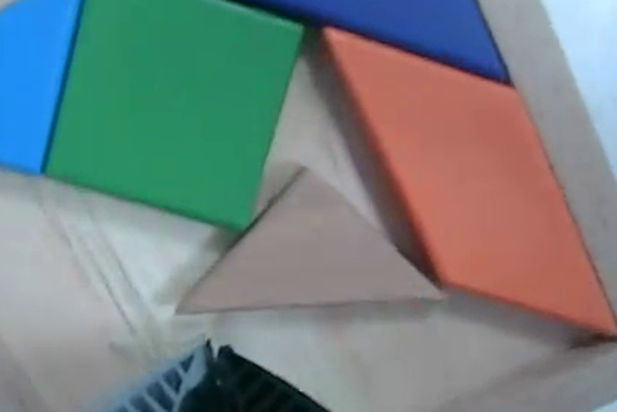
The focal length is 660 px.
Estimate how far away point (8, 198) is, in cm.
12.3
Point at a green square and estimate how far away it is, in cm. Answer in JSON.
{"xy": [171, 95], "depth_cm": 11.1}
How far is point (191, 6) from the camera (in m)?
0.108
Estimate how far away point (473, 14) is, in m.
0.110
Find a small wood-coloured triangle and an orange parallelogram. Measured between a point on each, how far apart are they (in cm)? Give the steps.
Small wood-coloured triangle: at (312, 257), depth ≈ 11.7 cm
Orange parallelogram: at (467, 177), depth ≈ 11.6 cm
Difference in the image plane ≈ 3.0 cm
Depth difference = 11.7 - 11.6 = 0.1 cm
Total distance = sqrt(difference in the image plane^2 + depth difference^2) = sqrt(3.0^2 + 0.1^2) = 3.0 cm
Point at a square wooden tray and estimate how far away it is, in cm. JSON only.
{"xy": [591, 191], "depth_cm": 11.9}
